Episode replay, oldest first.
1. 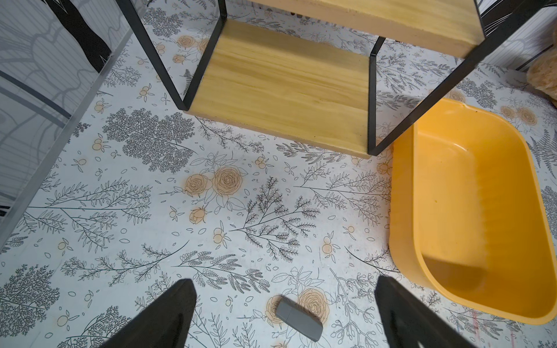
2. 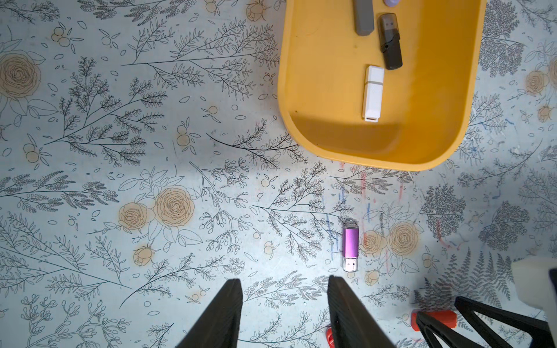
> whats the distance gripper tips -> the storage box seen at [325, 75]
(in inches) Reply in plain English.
From the end effector fingertips to the storage box seen at [325, 75] it is 7.7 in.
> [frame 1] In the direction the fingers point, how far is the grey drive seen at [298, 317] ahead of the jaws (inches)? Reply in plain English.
Along the gripper's pointing direction, the grey drive seen at [298, 317] lies ahead of the fingertips by 2.5 in.
